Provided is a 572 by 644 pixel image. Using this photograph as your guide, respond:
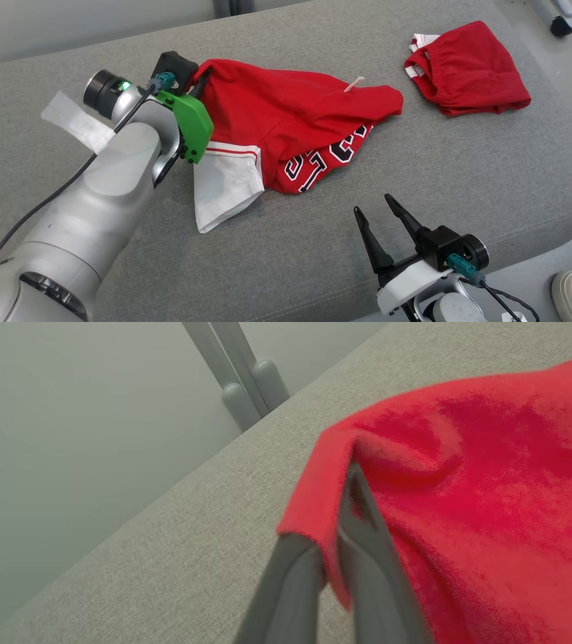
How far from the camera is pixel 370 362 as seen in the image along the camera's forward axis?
0.38 metres

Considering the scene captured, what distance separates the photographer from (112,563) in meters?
0.32

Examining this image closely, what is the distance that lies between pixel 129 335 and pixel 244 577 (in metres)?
0.40

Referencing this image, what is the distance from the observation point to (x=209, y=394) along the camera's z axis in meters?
0.62

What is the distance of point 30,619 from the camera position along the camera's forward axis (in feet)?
1.02

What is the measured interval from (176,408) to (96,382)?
116 mm

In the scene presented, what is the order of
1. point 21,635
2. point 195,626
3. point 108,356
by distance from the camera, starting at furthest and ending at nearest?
point 108,356, point 21,635, point 195,626

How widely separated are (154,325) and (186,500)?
306 millimetres

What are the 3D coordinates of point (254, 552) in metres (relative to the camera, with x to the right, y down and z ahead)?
(-0.020, 0.046, 0.270)

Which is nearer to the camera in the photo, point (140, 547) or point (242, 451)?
point (140, 547)

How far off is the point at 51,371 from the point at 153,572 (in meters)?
0.34

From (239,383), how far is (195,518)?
379mm

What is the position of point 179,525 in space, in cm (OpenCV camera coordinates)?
(-8.2, 3.3, 31.6)

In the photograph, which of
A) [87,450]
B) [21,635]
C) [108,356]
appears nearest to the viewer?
[21,635]

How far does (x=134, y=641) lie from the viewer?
25.8 centimetres

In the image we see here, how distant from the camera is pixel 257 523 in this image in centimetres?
28.6

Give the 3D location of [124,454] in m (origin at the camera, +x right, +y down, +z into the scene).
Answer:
(-0.236, -0.043, 0.595)

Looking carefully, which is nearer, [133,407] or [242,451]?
[242,451]

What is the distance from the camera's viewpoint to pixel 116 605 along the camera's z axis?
284 mm

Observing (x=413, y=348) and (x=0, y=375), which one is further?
(x=0, y=375)

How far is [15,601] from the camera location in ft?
2.02

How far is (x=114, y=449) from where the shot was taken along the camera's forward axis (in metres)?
0.58

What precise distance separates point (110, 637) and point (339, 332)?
0.62 m
